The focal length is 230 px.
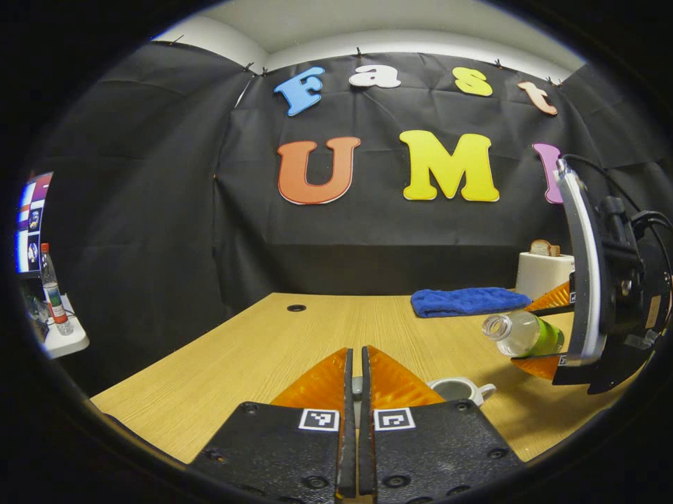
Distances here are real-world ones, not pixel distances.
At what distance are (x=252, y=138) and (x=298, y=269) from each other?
0.631 metres

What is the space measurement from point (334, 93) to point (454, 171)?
24.16 inches

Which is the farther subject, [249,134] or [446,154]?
[249,134]

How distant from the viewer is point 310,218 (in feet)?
2.332

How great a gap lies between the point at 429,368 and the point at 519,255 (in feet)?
1.952

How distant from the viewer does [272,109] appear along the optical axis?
0.765 meters

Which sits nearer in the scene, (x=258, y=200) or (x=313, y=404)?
(x=313, y=404)

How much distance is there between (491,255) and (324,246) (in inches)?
21.14

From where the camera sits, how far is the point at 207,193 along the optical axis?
72.8 cm

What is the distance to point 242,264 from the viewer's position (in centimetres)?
77.5

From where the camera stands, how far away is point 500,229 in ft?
1.901

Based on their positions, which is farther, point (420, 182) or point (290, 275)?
point (290, 275)

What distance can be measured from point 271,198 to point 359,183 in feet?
1.012

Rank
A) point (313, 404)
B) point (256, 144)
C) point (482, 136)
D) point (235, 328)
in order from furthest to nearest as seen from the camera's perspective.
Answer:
point (256, 144) > point (482, 136) > point (235, 328) > point (313, 404)

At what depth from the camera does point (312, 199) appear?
2.344 ft

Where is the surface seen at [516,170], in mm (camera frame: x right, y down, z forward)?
(628, -340, 553)

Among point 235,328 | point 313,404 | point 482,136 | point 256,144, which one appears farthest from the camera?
point 256,144

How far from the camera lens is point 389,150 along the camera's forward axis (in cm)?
66.5

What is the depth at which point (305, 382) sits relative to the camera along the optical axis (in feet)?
0.320

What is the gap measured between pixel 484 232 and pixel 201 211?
3.208 ft

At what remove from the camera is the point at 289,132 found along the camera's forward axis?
755 mm

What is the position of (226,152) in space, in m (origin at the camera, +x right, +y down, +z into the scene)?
(-0.463, -0.463, 0.761)

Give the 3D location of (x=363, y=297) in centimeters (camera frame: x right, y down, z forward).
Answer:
(8.2, 15.8, 67.3)
